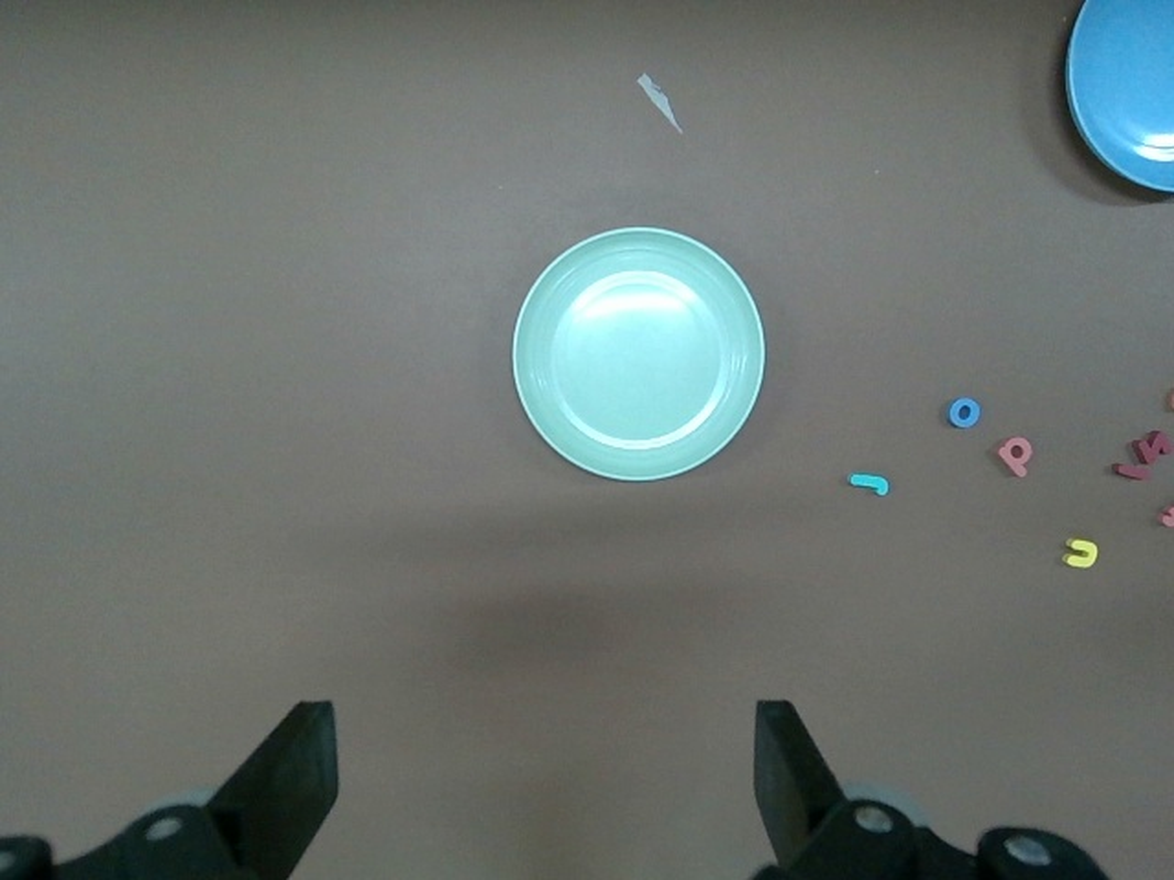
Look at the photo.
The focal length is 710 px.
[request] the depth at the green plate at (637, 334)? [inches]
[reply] Approximately 22.6 inches.
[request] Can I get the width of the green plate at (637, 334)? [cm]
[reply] 19.7 centimetres wide.
